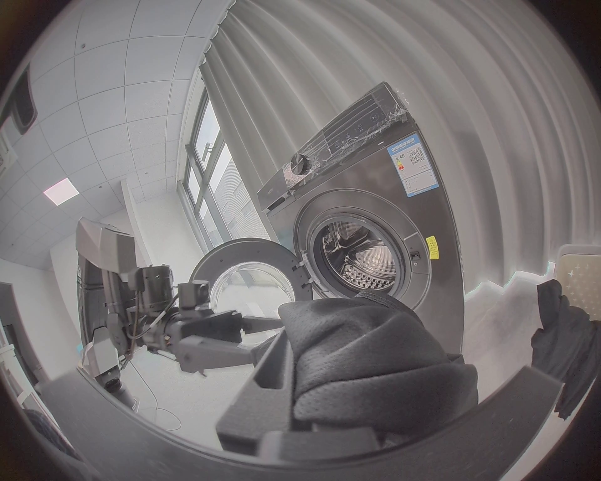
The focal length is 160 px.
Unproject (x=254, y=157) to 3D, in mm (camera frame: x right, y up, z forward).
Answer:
(-352, 618, 1119)

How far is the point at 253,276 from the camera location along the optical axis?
0.546 m

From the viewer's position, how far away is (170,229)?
319.1 centimetres

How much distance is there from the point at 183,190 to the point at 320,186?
4300 mm

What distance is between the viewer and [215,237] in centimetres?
328.4

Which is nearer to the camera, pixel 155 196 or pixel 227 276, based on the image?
pixel 227 276

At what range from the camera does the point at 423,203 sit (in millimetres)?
273

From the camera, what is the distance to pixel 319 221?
1.626 feet

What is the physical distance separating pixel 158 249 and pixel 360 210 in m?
4.197

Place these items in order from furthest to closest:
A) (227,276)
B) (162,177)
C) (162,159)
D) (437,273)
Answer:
(162,177) > (162,159) > (227,276) > (437,273)

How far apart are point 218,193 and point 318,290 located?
2505 mm

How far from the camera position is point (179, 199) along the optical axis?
3.451 metres

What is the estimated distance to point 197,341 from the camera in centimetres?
12.6

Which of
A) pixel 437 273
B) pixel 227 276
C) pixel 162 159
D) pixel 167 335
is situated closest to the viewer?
pixel 167 335

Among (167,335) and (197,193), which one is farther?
(197,193)

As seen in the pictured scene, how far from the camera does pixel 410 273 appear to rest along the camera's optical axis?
1.160 feet

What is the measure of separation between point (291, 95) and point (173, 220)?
3.925m

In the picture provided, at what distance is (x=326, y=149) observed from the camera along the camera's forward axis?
0.364 m

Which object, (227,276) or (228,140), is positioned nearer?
(227,276)

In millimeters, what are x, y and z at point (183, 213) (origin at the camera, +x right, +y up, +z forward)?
(-2908, 666, 3471)

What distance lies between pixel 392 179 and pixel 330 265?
0.409m

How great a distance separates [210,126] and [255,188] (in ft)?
5.425

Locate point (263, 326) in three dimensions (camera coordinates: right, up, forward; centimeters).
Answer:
(-5.1, -11.7, 20.2)
